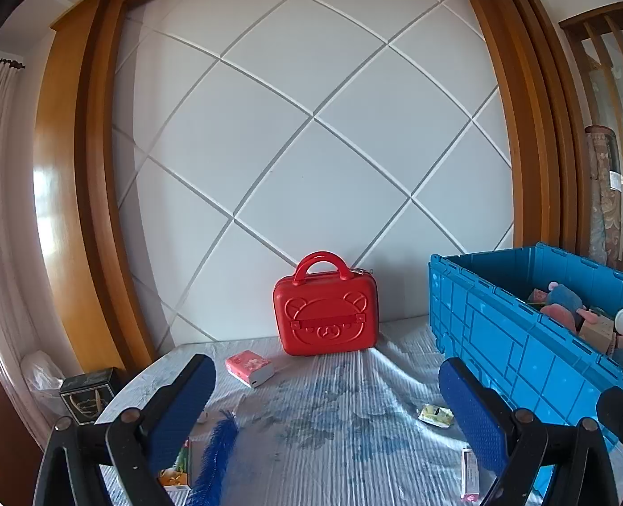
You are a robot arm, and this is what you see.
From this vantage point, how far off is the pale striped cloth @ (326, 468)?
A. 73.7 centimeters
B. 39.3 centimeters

B

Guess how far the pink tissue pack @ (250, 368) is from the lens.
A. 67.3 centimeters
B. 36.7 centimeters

A

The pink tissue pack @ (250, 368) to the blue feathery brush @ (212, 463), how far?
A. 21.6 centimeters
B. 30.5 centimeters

B

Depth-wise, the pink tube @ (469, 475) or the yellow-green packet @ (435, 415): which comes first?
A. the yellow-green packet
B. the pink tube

B

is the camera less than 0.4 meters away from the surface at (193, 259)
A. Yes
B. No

B

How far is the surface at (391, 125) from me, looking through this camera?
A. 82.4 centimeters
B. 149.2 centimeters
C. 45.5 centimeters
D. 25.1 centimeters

A

